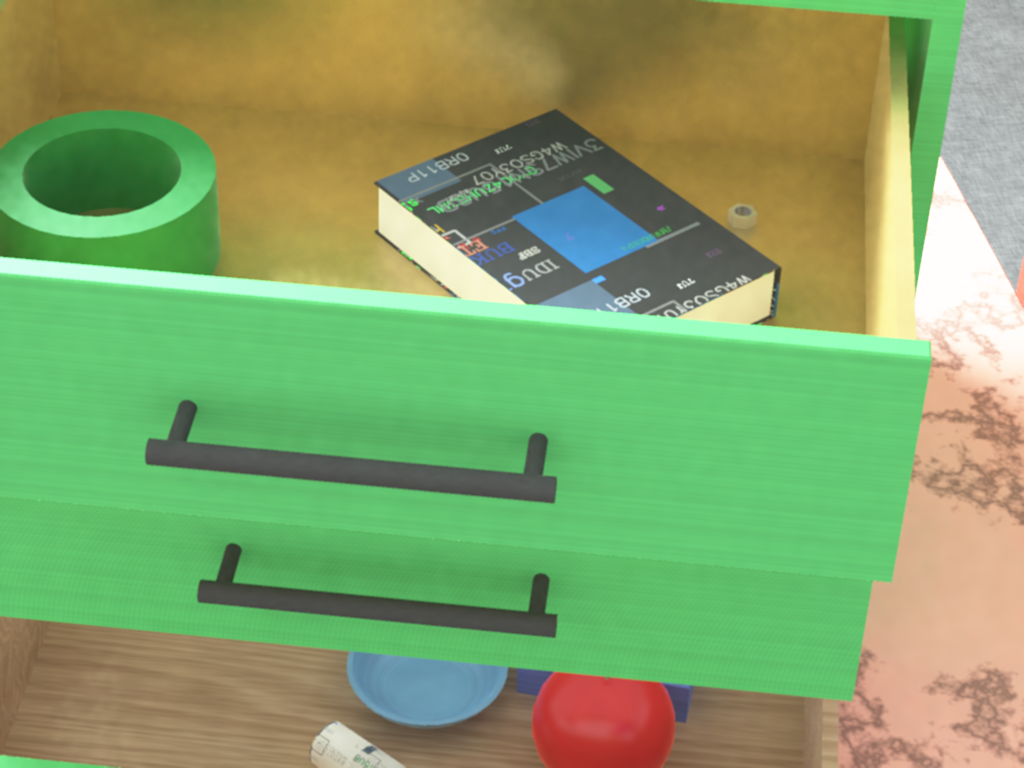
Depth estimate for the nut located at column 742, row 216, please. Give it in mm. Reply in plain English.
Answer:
That's 1202 millimeters.
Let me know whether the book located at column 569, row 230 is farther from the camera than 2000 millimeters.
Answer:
no
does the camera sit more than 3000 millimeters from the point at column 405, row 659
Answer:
no
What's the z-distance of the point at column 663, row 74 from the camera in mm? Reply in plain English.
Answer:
The point at column 663, row 74 sits about 1238 millimeters away.
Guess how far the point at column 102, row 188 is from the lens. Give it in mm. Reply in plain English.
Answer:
The depth is 1195 millimeters.
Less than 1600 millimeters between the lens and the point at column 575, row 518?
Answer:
yes
